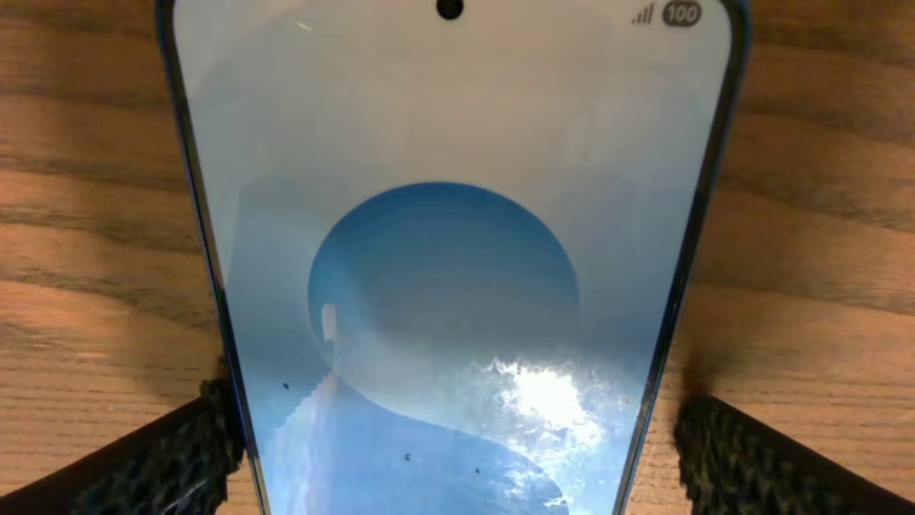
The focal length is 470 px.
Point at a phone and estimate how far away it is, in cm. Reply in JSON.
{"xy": [452, 150], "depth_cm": 6.3}
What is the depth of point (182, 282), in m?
0.083
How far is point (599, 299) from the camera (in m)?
0.073
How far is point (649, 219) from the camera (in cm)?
6.7
